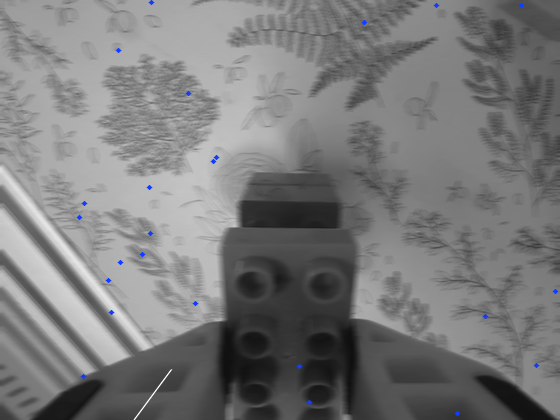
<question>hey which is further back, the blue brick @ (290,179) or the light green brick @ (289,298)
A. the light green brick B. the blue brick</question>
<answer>B</answer>
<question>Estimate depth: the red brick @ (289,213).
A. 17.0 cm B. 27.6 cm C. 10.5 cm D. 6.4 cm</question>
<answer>C</answer>
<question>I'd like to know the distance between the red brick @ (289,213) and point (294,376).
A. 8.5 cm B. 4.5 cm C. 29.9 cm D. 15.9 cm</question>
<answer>B</answer>
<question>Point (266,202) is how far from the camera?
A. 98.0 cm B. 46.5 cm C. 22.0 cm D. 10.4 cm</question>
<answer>D</answer>
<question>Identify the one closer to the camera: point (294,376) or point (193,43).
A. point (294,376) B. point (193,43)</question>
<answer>A</answer>
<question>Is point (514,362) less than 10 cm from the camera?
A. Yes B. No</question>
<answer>B</answer>
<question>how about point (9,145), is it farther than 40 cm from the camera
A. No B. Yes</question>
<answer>A</answer>
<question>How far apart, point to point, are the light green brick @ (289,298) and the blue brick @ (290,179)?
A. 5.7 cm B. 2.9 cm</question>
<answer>A</answer>
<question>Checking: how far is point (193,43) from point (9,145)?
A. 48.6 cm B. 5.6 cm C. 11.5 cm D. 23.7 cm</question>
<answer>C</answer>
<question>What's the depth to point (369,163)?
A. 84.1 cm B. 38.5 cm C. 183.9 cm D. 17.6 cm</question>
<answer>D</answer>
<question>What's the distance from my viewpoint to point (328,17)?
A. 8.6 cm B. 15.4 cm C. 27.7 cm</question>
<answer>B</answer>
